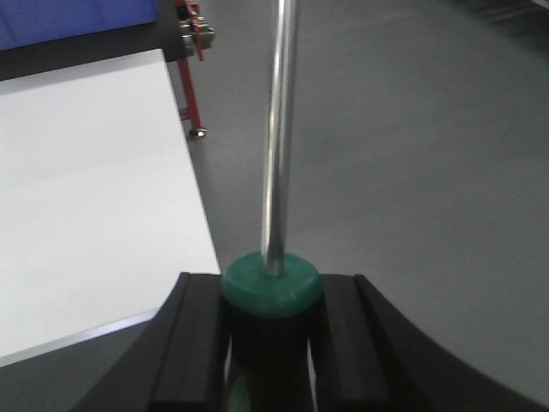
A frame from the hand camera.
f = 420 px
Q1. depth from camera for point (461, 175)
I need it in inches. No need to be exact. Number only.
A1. 67

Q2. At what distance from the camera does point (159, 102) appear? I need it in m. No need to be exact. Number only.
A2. 0.86

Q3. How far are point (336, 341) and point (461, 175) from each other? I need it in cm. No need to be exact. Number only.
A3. 179

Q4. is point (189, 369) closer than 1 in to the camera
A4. no

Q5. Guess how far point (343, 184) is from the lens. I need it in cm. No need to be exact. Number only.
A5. 173

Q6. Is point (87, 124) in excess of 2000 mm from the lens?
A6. no

